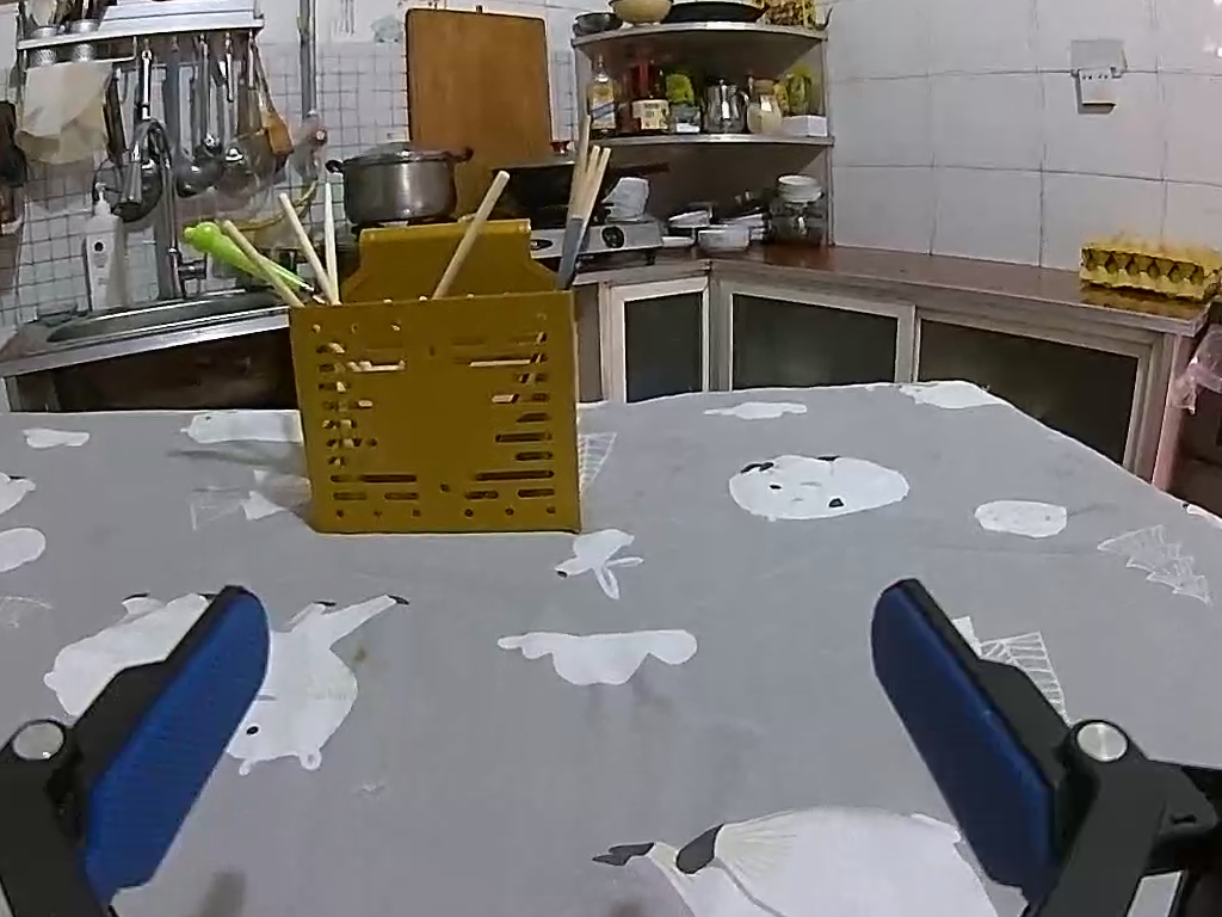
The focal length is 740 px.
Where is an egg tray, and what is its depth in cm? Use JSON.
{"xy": [1190, 274], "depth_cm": 101.9}
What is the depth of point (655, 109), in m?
2.004
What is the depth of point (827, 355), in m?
1.505
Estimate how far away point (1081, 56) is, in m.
1.318
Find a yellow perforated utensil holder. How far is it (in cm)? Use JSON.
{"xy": [440, 408], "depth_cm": 38.4}
